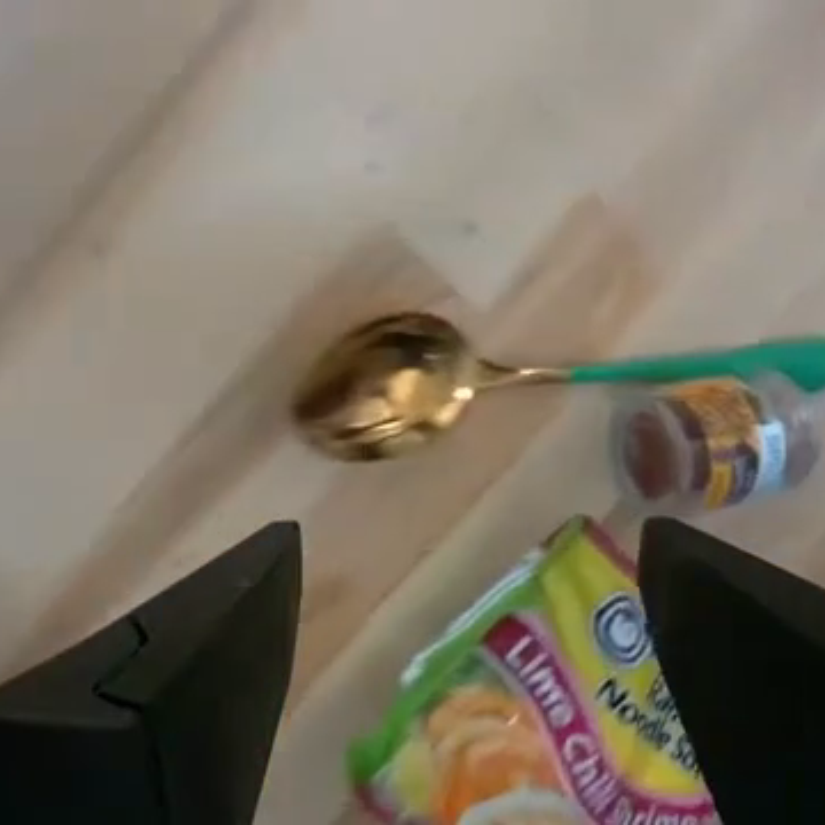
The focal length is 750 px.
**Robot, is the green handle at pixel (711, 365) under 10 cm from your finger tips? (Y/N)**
N.

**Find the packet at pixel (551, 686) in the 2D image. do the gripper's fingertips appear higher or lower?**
Higher.

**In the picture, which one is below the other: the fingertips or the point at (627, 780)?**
The point at (627, 780).

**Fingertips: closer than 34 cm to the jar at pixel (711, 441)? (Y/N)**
Y.

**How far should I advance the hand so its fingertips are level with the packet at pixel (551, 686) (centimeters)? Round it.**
9 cm.

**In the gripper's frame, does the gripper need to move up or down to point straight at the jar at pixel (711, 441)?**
Down.

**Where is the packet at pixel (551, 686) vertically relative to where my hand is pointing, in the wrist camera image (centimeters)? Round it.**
10 cm down.

